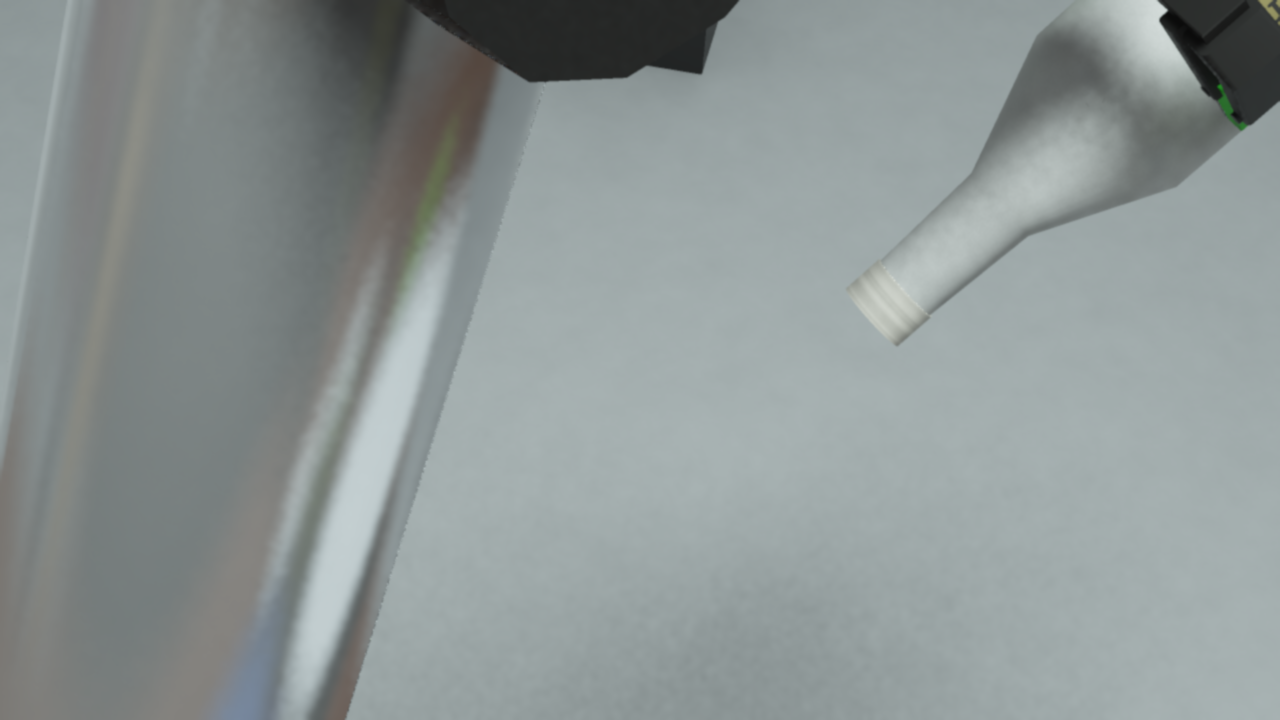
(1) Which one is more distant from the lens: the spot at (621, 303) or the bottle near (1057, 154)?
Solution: The spot at (621, 303)
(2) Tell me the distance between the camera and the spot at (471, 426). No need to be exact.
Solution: Around 1.8 meters
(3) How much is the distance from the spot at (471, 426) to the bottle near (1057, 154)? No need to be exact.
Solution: Around 1.2 meters
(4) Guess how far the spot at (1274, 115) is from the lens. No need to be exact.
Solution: Around 2.2 meters
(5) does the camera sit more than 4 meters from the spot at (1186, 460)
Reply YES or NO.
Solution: NO
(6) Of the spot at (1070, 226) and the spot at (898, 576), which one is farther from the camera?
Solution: The spot at (1070, 226)
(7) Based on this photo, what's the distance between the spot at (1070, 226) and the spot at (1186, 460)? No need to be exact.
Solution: Around 0.4 meters
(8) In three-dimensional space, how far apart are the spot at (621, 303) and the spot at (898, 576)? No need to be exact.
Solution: Around 0.5 meters
